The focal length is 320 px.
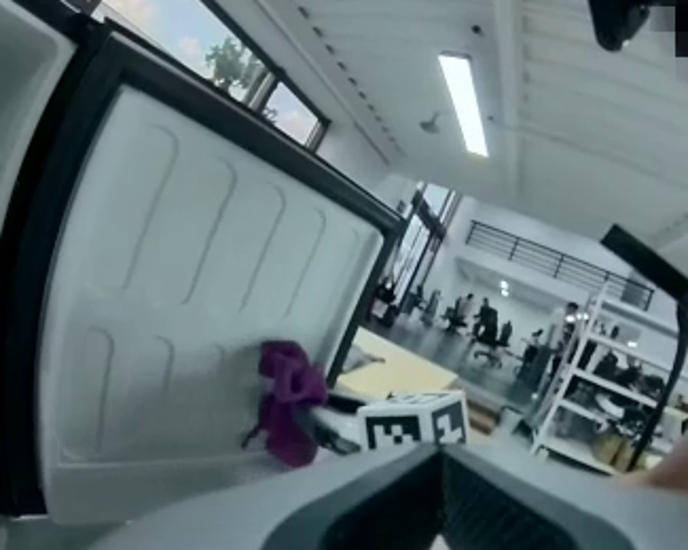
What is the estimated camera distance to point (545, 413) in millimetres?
2744

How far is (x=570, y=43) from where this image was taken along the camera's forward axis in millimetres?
1314

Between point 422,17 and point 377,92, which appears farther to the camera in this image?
point 377,92

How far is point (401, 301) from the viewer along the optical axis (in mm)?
4322

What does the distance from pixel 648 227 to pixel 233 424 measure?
4.02 m

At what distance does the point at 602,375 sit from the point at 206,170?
3.68 metres

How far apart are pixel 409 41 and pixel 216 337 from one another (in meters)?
2.59

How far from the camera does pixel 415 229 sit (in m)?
4.25

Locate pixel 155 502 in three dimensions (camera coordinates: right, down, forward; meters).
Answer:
(-0.204, 0.223, 0.279)

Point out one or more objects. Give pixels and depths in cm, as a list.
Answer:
- cloth (284, 396): 32.5 cm

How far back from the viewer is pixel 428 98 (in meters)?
2.69

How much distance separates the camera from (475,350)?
153.19 inches

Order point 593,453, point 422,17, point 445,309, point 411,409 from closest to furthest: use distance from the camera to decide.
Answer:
point 411,409 < point 422,17 < point 593,453 < point 445,309

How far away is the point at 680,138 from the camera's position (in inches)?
51.66

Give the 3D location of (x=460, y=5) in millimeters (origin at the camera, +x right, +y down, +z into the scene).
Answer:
(591, -1633, 1529)

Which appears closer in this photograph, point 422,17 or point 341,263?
point 341,263

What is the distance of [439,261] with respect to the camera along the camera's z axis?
428.5 cm

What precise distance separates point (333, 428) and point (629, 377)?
3.69 m
